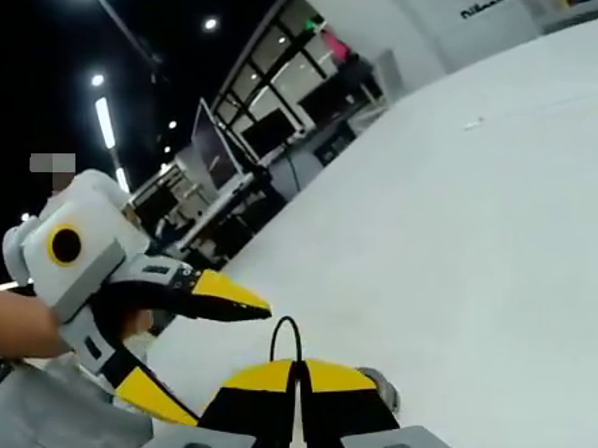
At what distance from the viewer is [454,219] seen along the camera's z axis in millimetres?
232

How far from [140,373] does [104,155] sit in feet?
13.681

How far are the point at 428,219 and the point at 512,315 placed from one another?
0.149 m

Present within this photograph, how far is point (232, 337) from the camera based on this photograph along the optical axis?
324mm

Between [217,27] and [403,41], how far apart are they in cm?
226.1

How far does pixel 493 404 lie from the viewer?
0.303 feet

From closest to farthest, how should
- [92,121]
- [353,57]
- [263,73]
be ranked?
[353,57] → [92,121] → [263,73]

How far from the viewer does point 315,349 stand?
0.717 feet

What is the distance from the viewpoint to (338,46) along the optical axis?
6.702 feet

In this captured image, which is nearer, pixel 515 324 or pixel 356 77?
pixel 515 324

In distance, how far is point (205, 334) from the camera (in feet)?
1.247

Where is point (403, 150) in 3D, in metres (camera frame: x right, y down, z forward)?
(0.191, -0.135, 0.483)

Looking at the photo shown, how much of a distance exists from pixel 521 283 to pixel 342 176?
1.598 feet

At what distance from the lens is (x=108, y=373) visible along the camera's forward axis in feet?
0.385

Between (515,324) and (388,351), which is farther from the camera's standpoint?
(388,351)

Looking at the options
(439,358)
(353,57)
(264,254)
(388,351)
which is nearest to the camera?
(439,358)

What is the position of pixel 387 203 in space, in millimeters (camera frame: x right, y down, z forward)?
(113, -26, 354)

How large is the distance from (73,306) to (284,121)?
9.034 feet

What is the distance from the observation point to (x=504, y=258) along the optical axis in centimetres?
15.8

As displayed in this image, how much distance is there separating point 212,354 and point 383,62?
7.207ft

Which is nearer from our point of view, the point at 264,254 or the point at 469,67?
the point at 264,254

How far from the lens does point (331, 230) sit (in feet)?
1.323

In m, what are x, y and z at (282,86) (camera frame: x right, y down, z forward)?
(-0.239, -1.948, 3.706)
